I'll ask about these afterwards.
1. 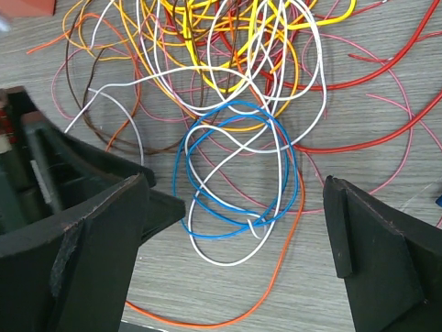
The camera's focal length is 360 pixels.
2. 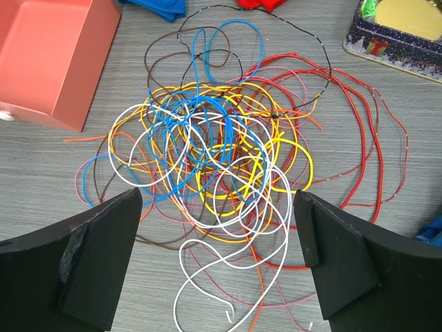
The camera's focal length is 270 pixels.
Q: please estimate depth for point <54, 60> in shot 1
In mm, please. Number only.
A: 368
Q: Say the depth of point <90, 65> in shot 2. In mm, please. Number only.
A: 358
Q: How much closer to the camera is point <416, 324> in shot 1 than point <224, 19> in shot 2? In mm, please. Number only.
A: 300
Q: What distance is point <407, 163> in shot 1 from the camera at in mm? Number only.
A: 225
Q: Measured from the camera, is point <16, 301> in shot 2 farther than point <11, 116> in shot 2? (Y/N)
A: N
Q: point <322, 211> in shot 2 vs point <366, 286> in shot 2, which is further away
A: point <322, 211> in shot 2
